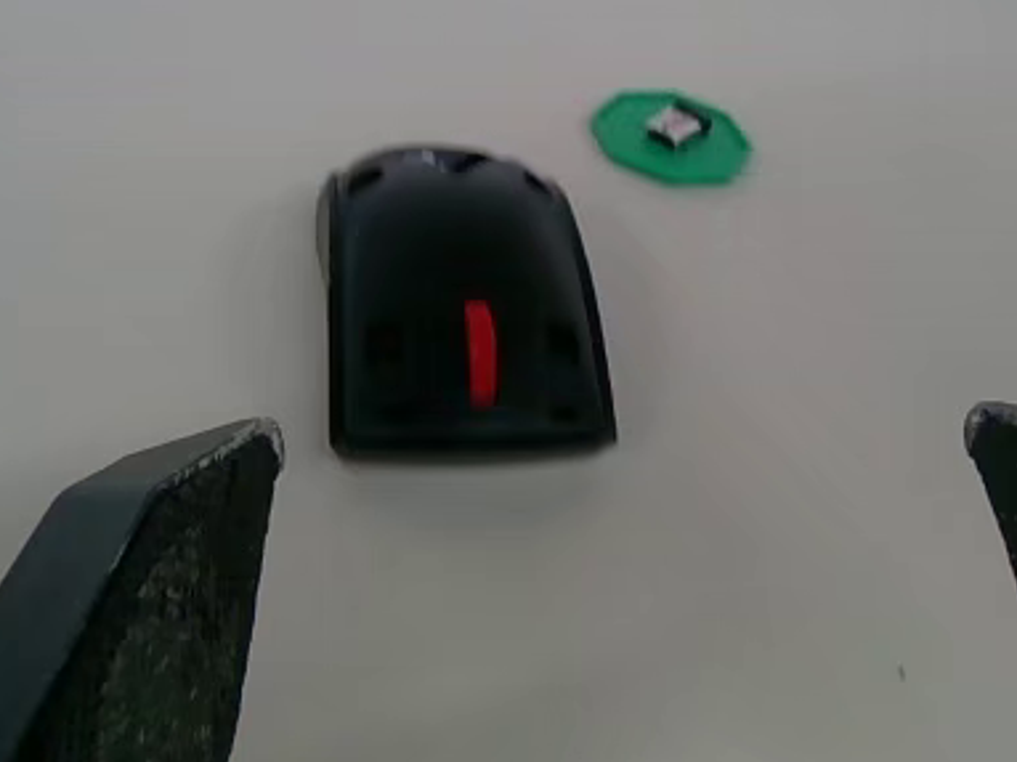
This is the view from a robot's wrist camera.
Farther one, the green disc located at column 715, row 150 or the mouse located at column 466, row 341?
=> The green disc.
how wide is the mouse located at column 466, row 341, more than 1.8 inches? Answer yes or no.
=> Yes.
